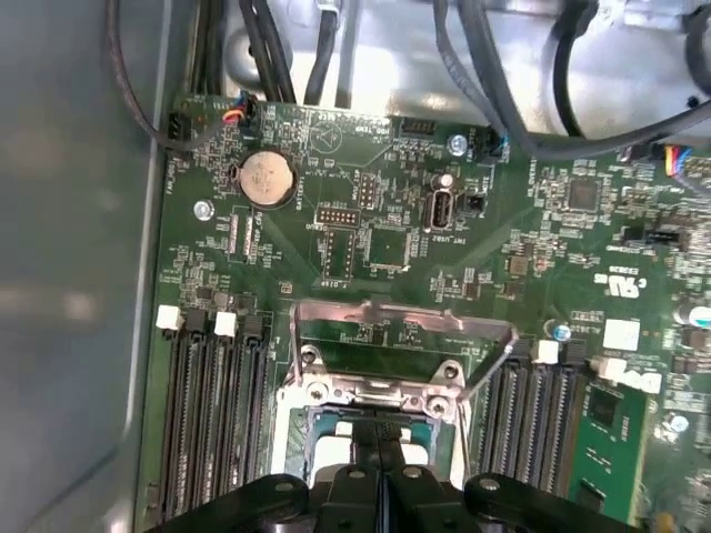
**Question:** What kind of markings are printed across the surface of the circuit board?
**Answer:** White letters, numbers and symbols

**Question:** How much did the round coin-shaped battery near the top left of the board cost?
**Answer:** I can't tell what the battery cost from the photo.

**Question:** Are the camera and the spot seen at [378, 390] more than 0.4 m apart?
**Answer:** no

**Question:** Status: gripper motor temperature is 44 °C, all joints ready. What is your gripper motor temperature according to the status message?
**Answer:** The gripper motor temperature is 44 °C.

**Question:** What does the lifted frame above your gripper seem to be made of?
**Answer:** Shiny metal

**Question:** Can you estimate how far the spot seen at [378, 390] is from the green motherboard seen at [378, 239] in m?
**Answer:** 0.058

